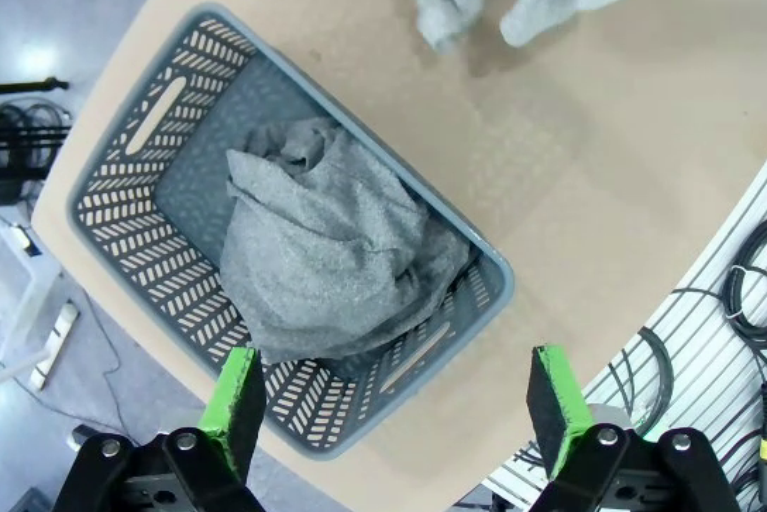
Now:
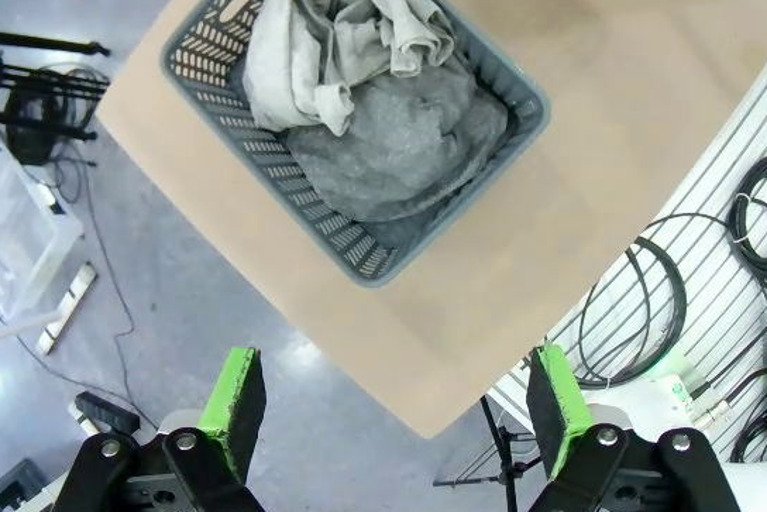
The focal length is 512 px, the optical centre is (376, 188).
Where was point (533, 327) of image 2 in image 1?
[504, 445]
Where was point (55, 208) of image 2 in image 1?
[30, 249]
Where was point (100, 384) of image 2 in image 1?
[95, 417]
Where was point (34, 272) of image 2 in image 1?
[18, 312]
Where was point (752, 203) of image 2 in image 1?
[748, 273]
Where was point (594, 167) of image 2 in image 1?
[571, 285]
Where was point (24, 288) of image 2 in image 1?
[11, 327]
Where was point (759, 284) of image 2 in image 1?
[751, 351]
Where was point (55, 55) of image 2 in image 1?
[13, 95]
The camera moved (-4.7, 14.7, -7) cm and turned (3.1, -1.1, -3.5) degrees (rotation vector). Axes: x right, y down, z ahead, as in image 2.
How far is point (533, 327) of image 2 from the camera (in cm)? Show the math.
Same point in image 1: (504, 445)
Lens distortion: too large to triangulate
Depth by eye: about 52.5 cm
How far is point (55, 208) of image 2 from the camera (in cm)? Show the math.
Same point in image 1: (30, 249)
Lens distortion: too large to triangulate
Depth by eye: about 154.5 cm
